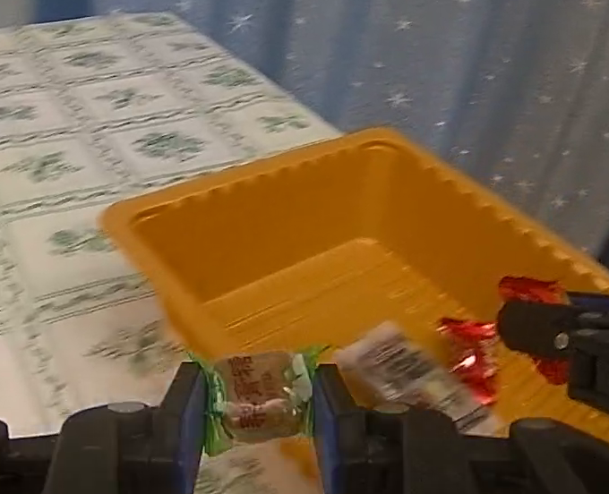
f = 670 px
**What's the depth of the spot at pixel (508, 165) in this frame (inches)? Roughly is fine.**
47 in

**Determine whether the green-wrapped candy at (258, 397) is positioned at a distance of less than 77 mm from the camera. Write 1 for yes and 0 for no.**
0

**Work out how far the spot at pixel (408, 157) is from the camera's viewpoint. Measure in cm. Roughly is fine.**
41 cm

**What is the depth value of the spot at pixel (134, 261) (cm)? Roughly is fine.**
28 cm

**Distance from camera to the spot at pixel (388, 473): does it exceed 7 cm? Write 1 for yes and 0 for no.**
1

